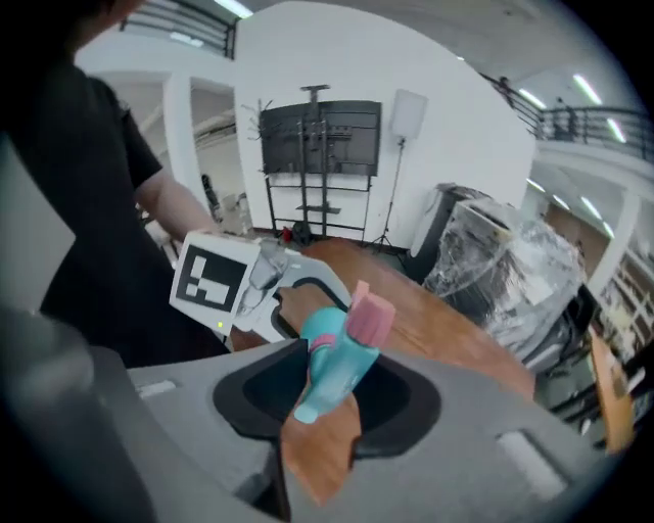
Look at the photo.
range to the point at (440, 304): 43.6 centimeters
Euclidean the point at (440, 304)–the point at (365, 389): 49.8 centimeters
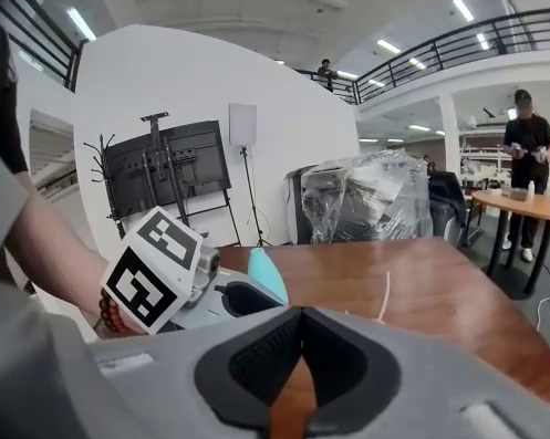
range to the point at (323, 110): 204.1 centimeters
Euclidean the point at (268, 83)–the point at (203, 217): 170.6 centimeters
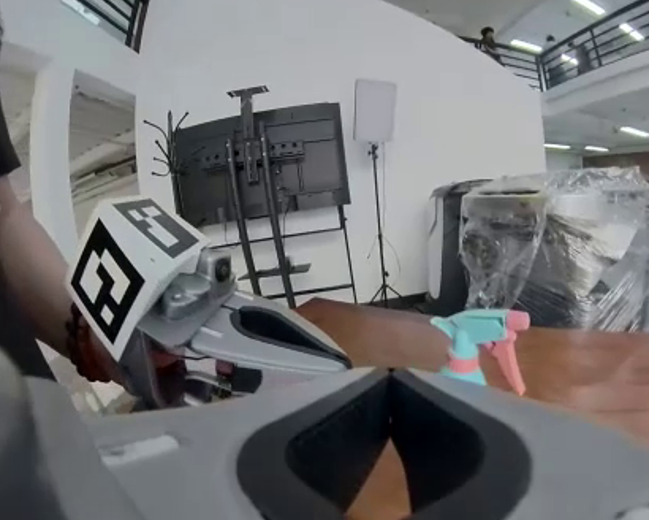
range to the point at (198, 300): 15.8 centimeters
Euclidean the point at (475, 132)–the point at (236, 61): 191.2 centimeters
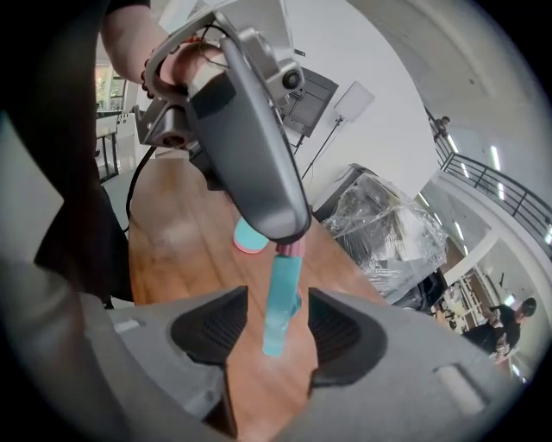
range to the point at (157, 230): 22.3 centimeters
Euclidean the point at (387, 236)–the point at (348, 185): 90.6 centimeters
